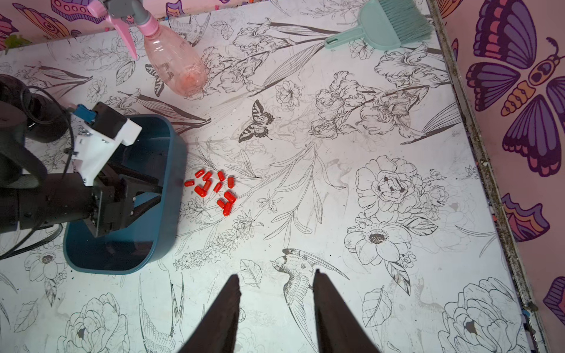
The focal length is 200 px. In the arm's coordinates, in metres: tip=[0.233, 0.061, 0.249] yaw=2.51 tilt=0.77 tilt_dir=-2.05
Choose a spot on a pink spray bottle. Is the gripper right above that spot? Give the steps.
Pink spray bottle: pixel (173, 56)
Where the gripper would land: (299, 251)
Error right in the image ≈ -0.211 m
Error up in the image ≈ 0.307 m
Image right, in the arm's axes = (cos(yaw), sin(yaw)) = (cos(2.51), sin(2.51)) = (-0.807, 0.590)
Image up, in the arm's axes = (-sin(yaw), cos(yaw)) = (-0.590, -0.807)
Move = error right × image right + error up × image up = -0.211 × (-0.807, 0.590) + 0.307 × (-0.590, -0.807) = (-0.011, -0.372) m
Goal = tip + move = (0.233, 0.061) + (-0.011, -0.372) = (0.222, -0.311) m
Length of the move = √((-0.011)² + (-0.372)²) = 0.372 m
Lined up (within 0.02 m)? 0.372 ≥ 0.02, so no
